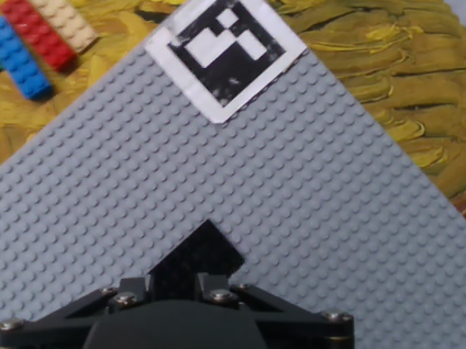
Query: Can I get the width of the black-and-white square marker at (224, 46)?
Result: For the black-and-white square marker at (224, 46), the width is 2.8 inches.
Query: what depth is the black-and-white square marker at (224, 46) at
Result: The black-and-white square marker at (224, 46) lies at roughly 11.4 inches from the camera.
